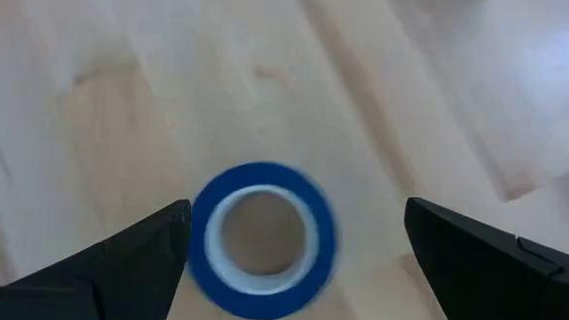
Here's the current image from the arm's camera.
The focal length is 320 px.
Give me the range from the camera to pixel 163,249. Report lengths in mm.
I'd say 83 mm.

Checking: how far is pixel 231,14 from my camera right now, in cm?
Around 16.4 cm.

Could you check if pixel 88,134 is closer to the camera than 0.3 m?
Yep

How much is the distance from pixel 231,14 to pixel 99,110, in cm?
Close to 8.2 cm.

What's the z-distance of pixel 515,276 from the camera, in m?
About 0.066 m.

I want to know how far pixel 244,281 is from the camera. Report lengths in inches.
It's about 5.3 in away.

